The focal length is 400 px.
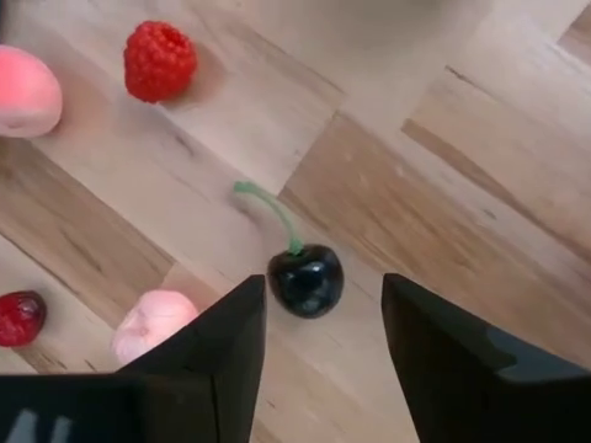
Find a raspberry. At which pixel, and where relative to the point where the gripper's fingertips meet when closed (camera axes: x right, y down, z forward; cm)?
(159, 59), offset (-5.3, -7.1, 1.8)

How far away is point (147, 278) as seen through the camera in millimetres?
162

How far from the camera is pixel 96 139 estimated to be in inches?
6.26

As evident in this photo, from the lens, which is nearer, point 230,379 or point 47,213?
point 230,379

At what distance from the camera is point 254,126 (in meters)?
0.14

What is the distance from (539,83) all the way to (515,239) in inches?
1.95

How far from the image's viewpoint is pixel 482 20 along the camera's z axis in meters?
0.12

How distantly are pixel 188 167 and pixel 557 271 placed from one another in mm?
133

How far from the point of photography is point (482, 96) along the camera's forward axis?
12.7cm

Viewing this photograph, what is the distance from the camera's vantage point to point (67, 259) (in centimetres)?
16.9

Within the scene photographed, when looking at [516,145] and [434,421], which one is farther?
[516,145]

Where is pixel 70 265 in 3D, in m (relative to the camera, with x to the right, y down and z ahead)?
(-0.096, 0.019, 0.169)

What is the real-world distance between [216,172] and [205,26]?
53 mm

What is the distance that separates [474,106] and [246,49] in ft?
0.26

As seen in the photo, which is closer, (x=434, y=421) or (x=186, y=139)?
(x=434, y=421)

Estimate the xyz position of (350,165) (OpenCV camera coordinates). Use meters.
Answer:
(0.019, -0.019, 0.139)

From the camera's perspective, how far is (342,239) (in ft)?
0.47

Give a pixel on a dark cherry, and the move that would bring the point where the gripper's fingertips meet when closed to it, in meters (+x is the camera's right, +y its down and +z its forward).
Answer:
[305, 279], offset (-0.006, 0.001, 0.026)

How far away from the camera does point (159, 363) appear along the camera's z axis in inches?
2.38
